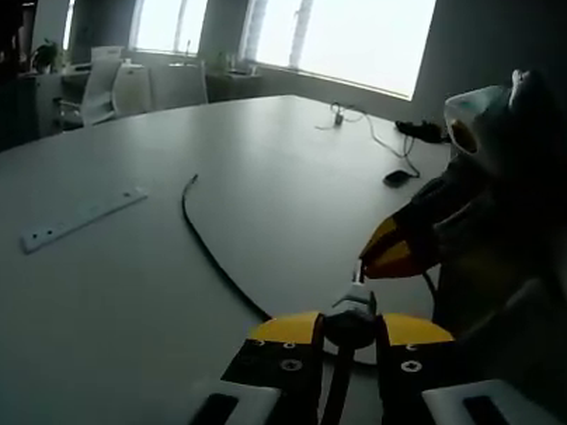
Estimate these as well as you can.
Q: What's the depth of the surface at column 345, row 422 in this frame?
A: 0.247 m
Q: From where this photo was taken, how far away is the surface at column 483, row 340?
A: 0.266 m
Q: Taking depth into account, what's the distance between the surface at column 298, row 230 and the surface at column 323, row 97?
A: 2.164 m
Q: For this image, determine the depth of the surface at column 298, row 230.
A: 0.558 m
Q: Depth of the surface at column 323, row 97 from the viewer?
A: 2.435 m
